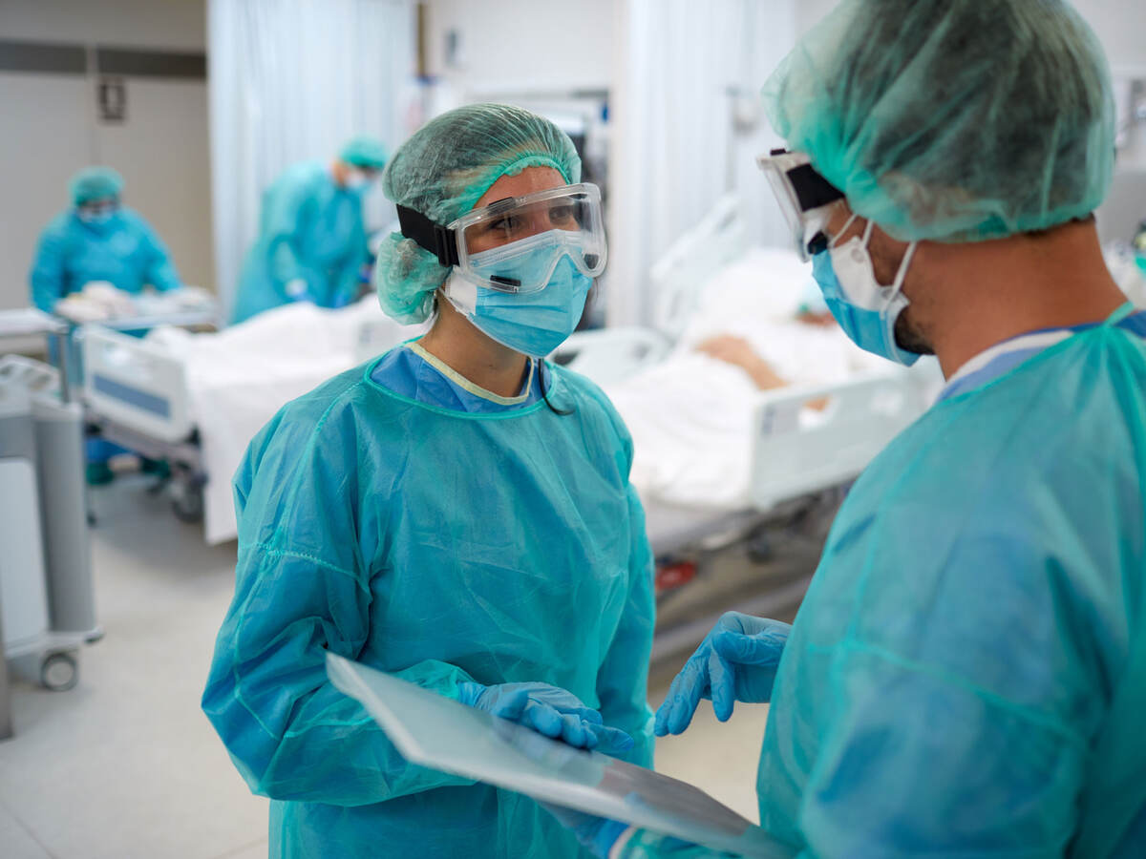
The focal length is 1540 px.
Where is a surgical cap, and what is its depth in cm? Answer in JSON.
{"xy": [457, 187], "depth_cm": 151.1}
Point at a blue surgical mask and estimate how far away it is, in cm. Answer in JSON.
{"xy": [525, 309], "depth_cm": 155.1}
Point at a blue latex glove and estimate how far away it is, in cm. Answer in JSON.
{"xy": [546, 712], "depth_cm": 130.5}
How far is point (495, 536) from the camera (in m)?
1.493
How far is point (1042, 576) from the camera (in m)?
1.036
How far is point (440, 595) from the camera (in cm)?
146.1
